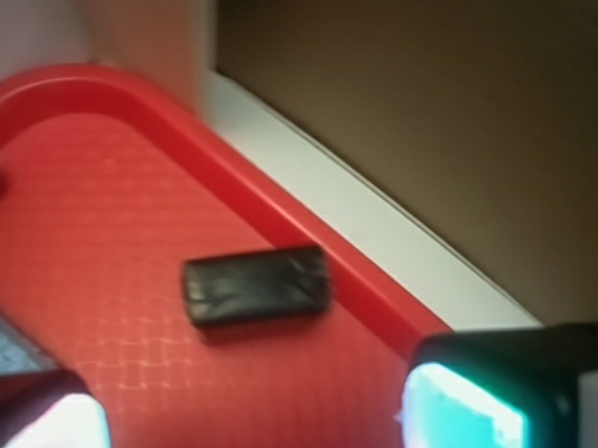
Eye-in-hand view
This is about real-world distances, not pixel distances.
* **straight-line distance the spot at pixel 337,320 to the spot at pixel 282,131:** 10cm
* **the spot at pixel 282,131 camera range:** 21cm
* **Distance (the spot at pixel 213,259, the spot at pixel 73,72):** 12cm
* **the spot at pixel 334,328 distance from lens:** 17cm
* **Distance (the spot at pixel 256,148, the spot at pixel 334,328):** 9cm
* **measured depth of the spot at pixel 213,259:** 13cm
